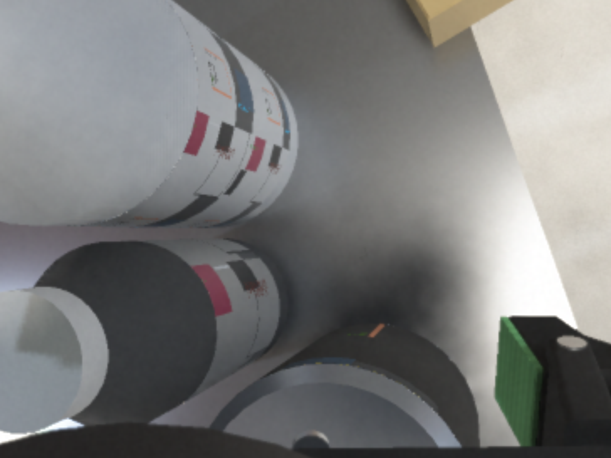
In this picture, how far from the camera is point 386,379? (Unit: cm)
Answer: 22.1 cm.
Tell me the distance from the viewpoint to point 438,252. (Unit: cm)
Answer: 32.4 cm.
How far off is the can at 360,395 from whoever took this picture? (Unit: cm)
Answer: 21.8 cm.
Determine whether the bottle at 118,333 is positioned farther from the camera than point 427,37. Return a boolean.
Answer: False
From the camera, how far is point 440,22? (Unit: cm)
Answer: 29.3 cm.
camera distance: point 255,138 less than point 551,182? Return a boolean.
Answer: True
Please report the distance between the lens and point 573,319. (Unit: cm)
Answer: 31.5 cm.
